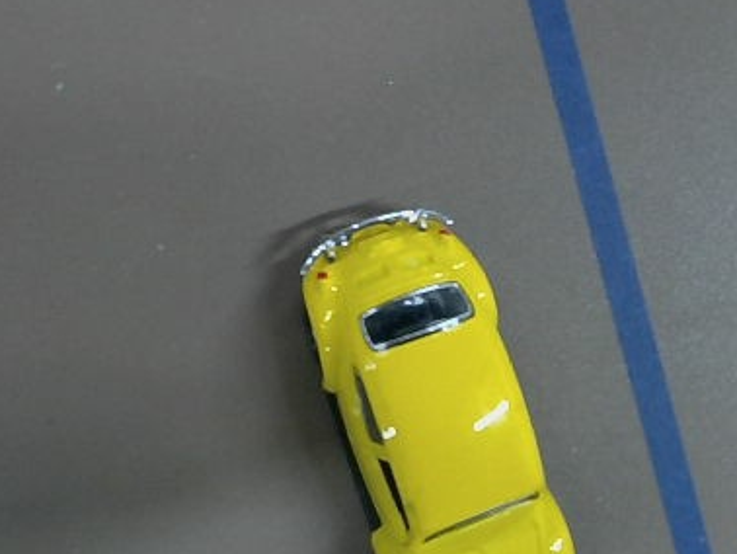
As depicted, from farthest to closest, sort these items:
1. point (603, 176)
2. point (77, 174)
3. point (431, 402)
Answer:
point (603, 176)
point (77, 174)
point (431, 402)

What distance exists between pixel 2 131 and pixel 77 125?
0.02 m

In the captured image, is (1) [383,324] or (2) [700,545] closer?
(1) [383,324]

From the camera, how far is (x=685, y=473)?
0.841ft

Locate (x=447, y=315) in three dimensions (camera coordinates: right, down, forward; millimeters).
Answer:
(18, 9, 205)

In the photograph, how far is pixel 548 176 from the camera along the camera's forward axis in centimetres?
24.3

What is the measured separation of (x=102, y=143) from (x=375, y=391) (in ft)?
0.30

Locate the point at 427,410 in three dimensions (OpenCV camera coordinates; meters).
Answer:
(0.013, 0.029, 0.201)

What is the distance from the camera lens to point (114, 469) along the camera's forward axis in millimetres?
229

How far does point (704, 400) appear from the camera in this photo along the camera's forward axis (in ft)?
0.84

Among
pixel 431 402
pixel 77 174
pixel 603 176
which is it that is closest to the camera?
pixel 431 402

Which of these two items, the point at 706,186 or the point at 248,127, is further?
the point at 706,186

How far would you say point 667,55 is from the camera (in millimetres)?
247

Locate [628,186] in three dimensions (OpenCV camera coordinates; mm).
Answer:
(71, -25, 248)

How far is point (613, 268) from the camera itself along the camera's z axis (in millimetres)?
248

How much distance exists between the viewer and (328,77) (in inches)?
9.10

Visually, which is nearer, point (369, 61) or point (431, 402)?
point (431, 402)

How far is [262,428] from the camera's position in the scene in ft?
0.77

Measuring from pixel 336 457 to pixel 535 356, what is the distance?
0.06 meters

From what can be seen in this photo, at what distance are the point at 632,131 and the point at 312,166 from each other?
8.9 cm

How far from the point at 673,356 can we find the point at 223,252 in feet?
0.42

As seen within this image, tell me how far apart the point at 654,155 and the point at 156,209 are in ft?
0.44

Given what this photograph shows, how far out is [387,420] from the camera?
20.1cm
